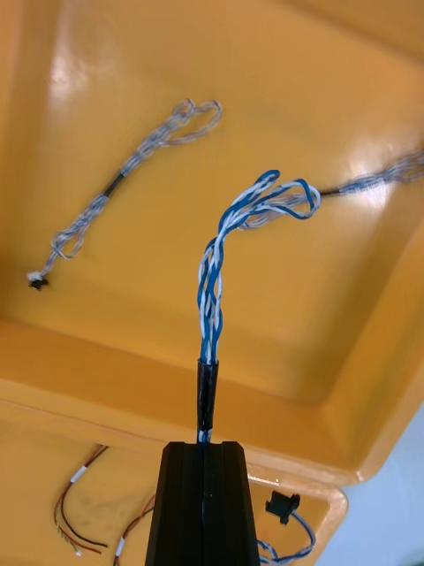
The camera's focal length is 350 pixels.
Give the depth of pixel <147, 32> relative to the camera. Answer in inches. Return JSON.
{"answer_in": 8.6}

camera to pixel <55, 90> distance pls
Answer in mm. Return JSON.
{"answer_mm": 227}

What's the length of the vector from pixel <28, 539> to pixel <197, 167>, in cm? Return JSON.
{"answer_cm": 39.2}

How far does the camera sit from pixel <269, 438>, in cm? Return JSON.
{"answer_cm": 25.6}

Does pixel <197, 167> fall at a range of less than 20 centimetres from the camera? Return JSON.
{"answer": false}

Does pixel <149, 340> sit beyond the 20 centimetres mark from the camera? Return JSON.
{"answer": true}

